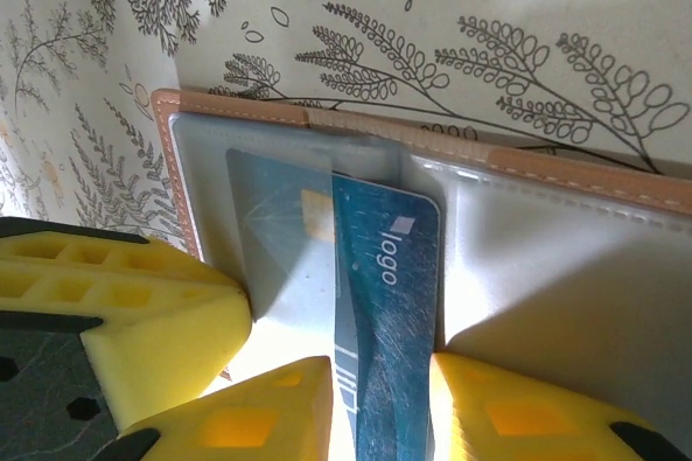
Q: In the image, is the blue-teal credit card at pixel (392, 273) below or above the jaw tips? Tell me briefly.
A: In the image, the blue-teal credit card at pixel (392, 273) is above the jaw tips.
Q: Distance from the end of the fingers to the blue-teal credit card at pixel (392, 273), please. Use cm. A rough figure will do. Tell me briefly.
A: Around 2 cm, I'd say.
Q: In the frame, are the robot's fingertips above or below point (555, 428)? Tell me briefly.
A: The robot's fingertips appear above point (555, 428) in the frame.
